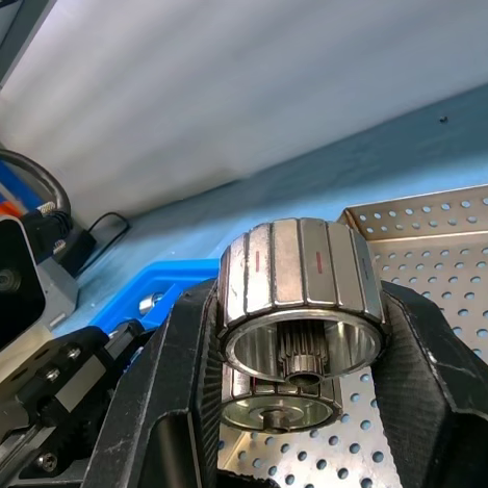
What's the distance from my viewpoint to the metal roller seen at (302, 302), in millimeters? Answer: 71 millimeters
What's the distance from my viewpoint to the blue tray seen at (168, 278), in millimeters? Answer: 466 millimeters
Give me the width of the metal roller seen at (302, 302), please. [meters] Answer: 0.030 meters
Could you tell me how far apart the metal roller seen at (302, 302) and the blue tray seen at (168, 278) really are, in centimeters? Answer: 40.8 centimeters
